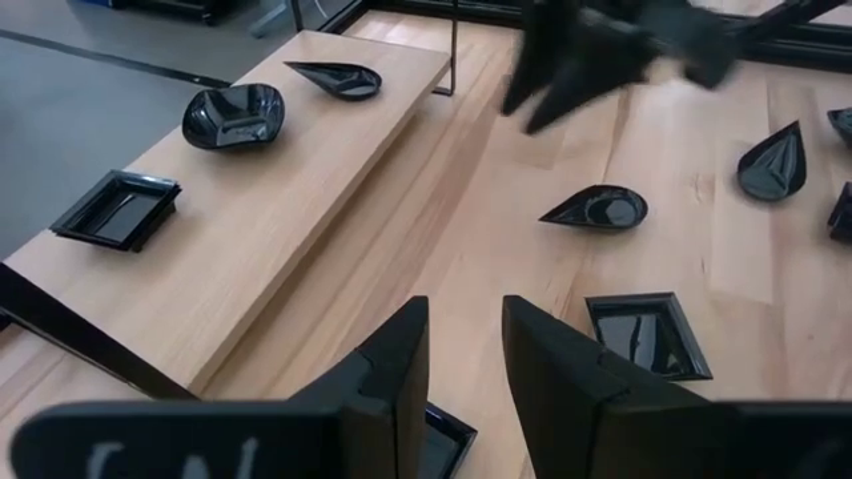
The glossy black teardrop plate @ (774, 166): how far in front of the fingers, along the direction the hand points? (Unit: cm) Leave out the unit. 27.7
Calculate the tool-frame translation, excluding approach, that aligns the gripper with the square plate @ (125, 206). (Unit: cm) left: 23.6, down: 2.7
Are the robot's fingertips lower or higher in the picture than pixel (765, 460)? higher
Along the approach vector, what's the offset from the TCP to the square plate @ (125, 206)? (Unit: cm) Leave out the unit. 20.9
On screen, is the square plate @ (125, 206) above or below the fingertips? above
